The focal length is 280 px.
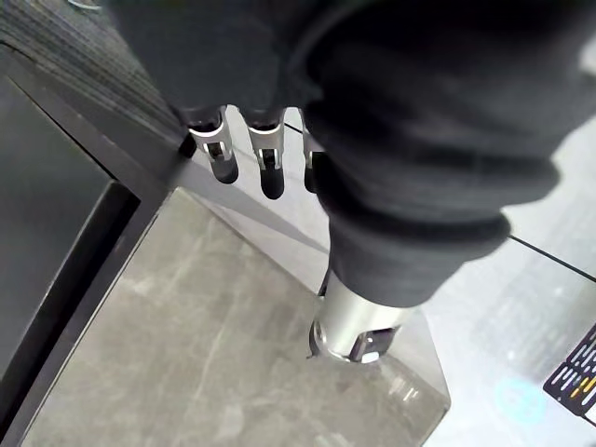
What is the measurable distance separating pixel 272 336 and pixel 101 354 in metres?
0.09

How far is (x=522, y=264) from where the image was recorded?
1.555ft

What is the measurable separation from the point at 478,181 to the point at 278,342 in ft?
0.29

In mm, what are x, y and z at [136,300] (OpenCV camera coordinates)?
(-79, 32, 132)

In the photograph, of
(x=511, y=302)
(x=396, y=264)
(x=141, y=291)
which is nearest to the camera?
(x=396, y=264)

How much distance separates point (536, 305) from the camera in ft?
1.50

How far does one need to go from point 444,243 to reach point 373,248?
15 mm

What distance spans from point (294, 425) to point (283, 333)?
0.03 metres

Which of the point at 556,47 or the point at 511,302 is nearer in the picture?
the point at 556,47

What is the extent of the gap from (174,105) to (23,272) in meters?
0.17

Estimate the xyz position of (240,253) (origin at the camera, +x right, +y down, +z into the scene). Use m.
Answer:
(-0.028, 0.009, 0.120)

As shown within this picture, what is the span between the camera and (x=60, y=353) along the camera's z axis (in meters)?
0.14

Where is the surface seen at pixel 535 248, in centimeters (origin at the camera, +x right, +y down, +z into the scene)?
(38.7, 2.6, 47.4)

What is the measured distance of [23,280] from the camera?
6.63 inches

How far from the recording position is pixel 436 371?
154 millimetres

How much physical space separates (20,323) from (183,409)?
0.13 meters

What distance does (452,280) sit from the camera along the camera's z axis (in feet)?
1.66

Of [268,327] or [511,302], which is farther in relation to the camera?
[511,302]

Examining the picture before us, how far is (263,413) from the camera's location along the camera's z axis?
0.11 meters

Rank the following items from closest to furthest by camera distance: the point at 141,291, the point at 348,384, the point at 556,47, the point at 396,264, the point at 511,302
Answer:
the point at 556,47, the point at 396,264, the point at 348,384, the point at 141,291, the point at 511,302

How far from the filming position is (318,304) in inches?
4.28

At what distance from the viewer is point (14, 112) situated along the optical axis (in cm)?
21.8

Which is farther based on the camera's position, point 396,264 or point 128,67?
point 128,67
